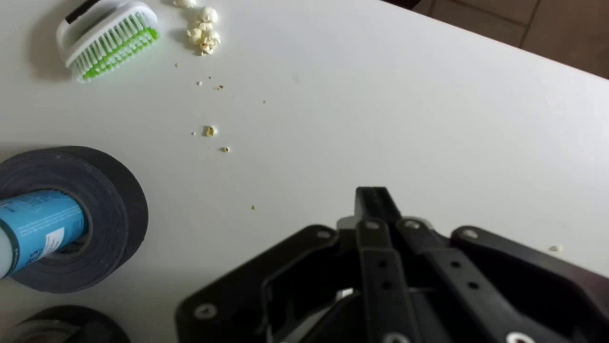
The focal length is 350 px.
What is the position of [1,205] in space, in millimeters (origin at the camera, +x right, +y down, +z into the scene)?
(-257, 27, 294)

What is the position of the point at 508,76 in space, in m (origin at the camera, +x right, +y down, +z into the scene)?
(0.220, -0.105, 0.380)

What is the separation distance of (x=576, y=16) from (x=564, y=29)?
5.1cm

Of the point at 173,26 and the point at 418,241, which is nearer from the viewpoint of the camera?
the point at 418,241

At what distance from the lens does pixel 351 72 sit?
0.381m

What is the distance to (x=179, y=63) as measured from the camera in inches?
14.92

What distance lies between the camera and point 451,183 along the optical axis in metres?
0.401

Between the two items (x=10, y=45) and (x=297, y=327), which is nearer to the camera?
(x=297, y=327)

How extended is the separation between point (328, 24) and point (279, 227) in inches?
9.17

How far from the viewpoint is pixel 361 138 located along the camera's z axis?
0.393 meters

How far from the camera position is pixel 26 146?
0.393 metres

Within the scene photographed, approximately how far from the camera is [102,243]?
0.363 m

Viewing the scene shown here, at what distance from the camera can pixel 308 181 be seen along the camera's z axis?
0.401m

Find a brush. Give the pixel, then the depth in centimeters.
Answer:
(112,41), 34.3 centimeters

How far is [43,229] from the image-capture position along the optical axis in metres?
0.306

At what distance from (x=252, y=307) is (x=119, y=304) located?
16.48 inches

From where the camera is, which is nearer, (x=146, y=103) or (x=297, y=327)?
(x=297, y=327)

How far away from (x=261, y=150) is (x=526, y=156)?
0.300 meters
